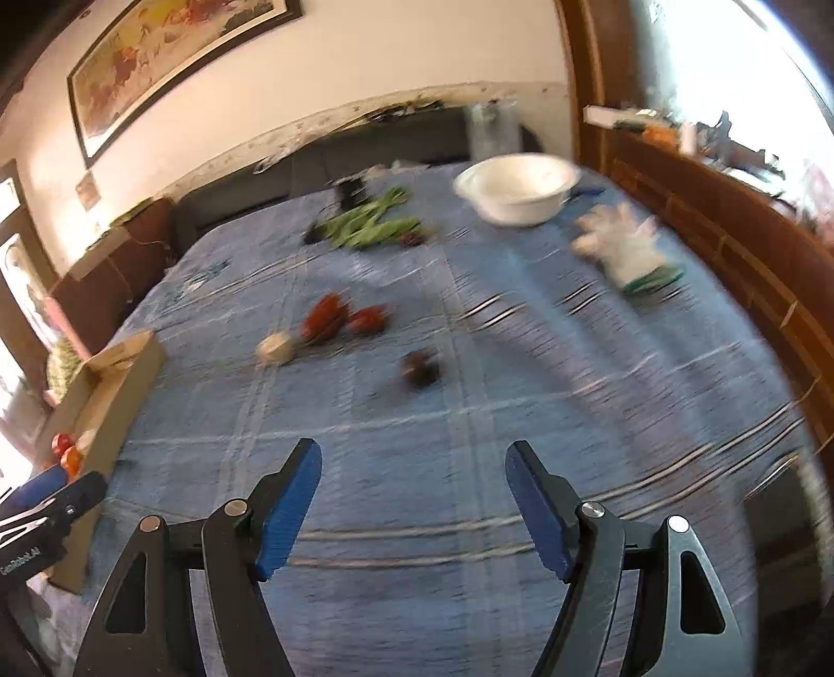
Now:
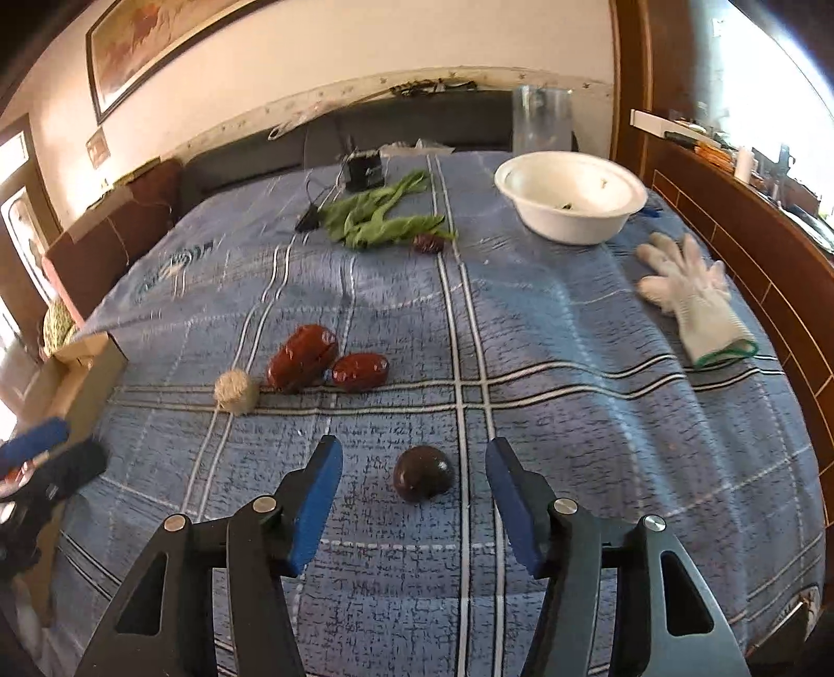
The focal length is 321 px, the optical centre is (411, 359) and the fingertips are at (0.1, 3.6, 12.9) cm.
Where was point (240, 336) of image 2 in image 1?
[271, 318]
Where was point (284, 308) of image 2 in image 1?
[306, 293]
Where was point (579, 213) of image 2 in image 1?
[525, 199]
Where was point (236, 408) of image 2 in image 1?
[280, 357]
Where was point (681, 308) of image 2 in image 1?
[611, 252]
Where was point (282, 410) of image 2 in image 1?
[315, 354]
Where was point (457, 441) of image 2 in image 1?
[448, 349]
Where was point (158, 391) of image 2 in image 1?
[203, 368]
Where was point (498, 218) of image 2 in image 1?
[465, 214]
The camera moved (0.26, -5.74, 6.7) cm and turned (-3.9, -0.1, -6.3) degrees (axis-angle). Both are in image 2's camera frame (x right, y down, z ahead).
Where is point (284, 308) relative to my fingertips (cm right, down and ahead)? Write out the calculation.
Same point in image 1: (306, 293)
Lens distortion: small
Without the rotation = (306, 293) rotated by (3.9, 0.1, 6.3) degrees = (314, 259)
Parallax in y = 259 - 308 = -49 px
Pixels from centre = 259 - 359 = -100 px
Depth = (focal length · move down - pixels from centre · move ahead) / parallax = (321 · (-5.74) - (-100) · 6.7) / (-49) = (-1842.54 - (-670)) / (-49) = -1172.54 / (-49) = 23.9 cm
Right of the camera ≈ -10.1 cm
Down from the camera ≈ -4.1 cm
From the fingertips = (right, down, depth) - fingertips = (-10.1, -4.1, 23.9) - (0.1, 3.6, 12.9) = (-10.2, -7.7, 11.0) cm
Would closing now pinch that exact spot? no
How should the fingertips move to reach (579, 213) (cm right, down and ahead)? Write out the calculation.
Same point in image 1: (525, 199)
Lens distortion: too large to triangulate
Depth by eye ≈ 20.7 cm
Right of the camera ≈ 13.2 cm
Down from the camera ≈ -11.5 cm
From the fingertips = (right, down, depth) - fingertips = (13.2, -11.5, 20.7) - (0.1, 3.6, 12.9) = (13.1, -15.1, 7.8) cm
Would closing now pinch that exact spot? no
